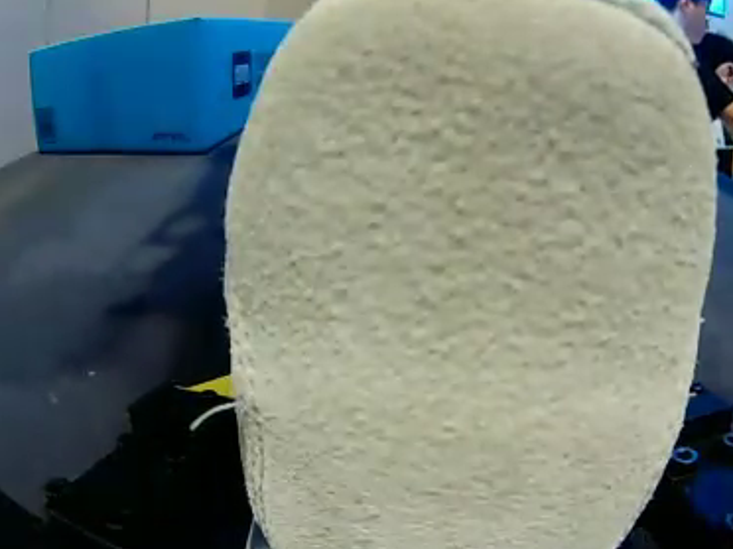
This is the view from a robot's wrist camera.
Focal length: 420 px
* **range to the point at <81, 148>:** 42 centimetres
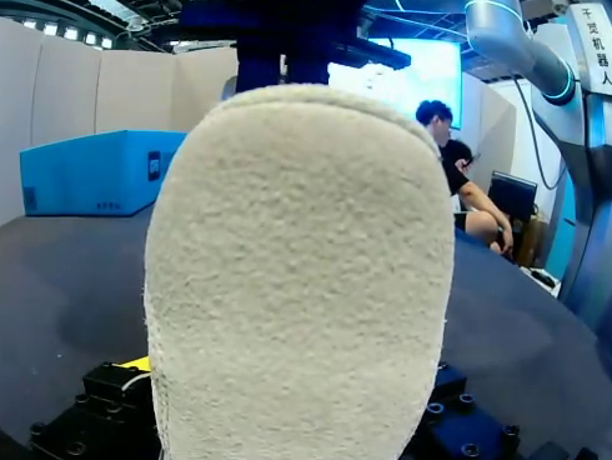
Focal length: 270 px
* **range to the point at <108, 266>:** 21 centimetres
